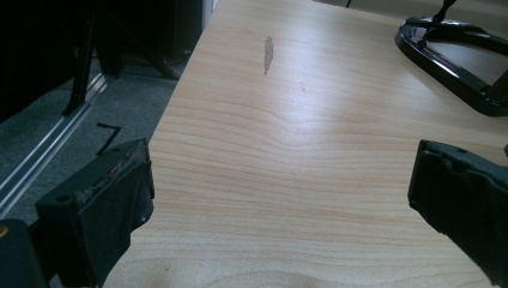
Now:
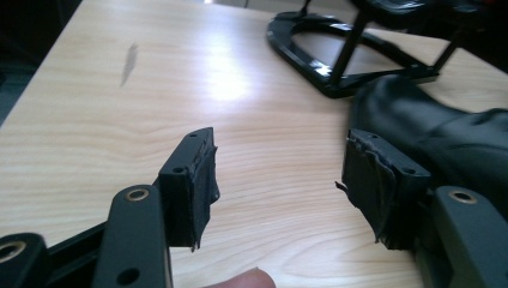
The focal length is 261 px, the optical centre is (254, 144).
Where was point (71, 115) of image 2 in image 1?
[225, 96]
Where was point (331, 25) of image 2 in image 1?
[471, 34]
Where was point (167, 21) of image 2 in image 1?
[295, 18]
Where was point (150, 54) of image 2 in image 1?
[285, 48]
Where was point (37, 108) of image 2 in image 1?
[196, 86]
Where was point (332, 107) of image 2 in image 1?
[492, 126]
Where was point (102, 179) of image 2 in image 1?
[261, 163]
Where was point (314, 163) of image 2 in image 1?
hidden
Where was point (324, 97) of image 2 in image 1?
[477, 113]
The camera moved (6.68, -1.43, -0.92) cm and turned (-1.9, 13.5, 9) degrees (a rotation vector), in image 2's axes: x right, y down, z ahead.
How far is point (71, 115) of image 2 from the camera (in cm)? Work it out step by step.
Match in image 1: (225, 96)
Lens distortion: small
With the camera's turn undone = (225, 96) rotated by (1.9, -13.5, -9) degrees = (151, 94)
Shift in x = 151 - 71 = 80 px
Pixels from centre = 151 - 254 = -103 px
Depth = (focal length * move right - pixels from centre * move ahead) / shift = (261 * 6.68 - (-103) * (-0.92)) / 80 = (1743.48 - 94.76) / 80 = 1648.72 / 80 = 20.6 cm
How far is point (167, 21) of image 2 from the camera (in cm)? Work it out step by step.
Match in image 1: (295, 18)
Lens distortion: small
With the camera's turn undone = (295, 18) rotated by (1.9, -13.5, -9) degrees = (212, 7)
Shift in x = 212 - 167 = 45 px
Pixels from centre = 212 - 254 = -42 px
Depth = (focal length * move right - pixels from centre * move ahead) / shift = (261 * 6.68 - (-42) * (-0.92)) / 45 = (1743.48 - 38.64) / 45 = 1704.84 / 45 = 37.9 cm
